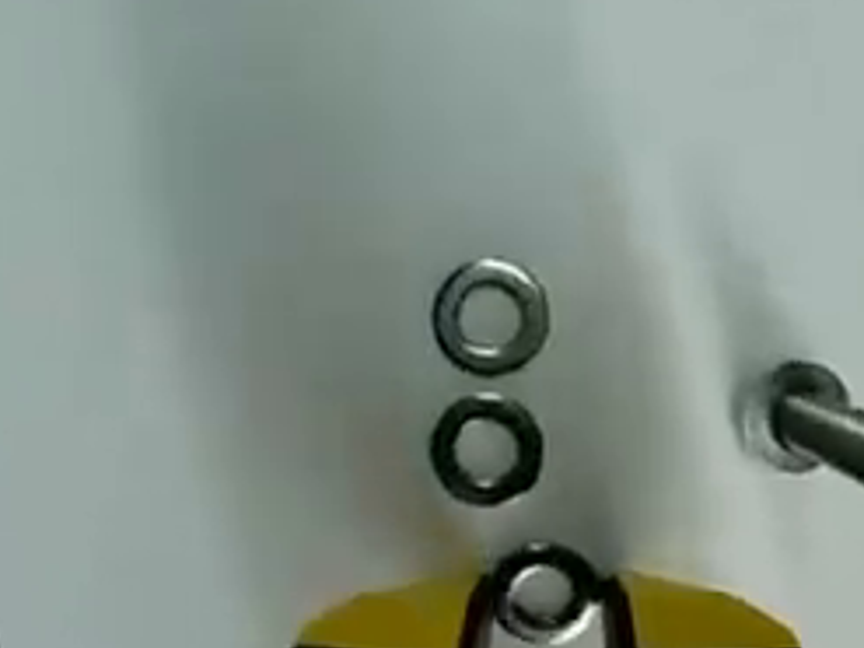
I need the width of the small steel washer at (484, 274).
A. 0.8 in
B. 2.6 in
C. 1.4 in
A
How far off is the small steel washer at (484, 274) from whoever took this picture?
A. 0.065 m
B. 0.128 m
B
